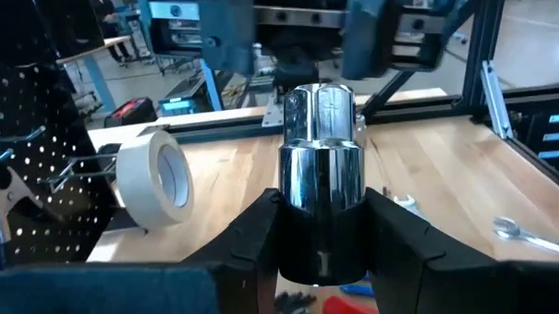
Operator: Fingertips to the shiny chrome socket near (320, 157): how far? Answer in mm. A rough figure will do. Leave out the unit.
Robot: 32
